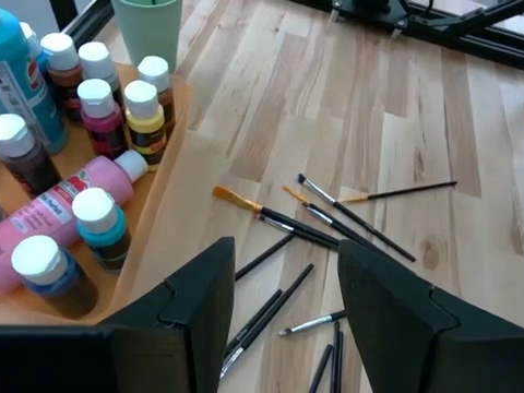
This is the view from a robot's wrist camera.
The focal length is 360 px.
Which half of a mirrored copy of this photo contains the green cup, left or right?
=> right
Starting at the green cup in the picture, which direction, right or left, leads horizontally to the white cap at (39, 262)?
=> left
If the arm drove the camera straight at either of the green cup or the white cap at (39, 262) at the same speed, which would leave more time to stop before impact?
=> the green cup
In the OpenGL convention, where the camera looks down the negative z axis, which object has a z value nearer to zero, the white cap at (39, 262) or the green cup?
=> the white cap
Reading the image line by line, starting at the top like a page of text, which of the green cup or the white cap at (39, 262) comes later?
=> the white cap
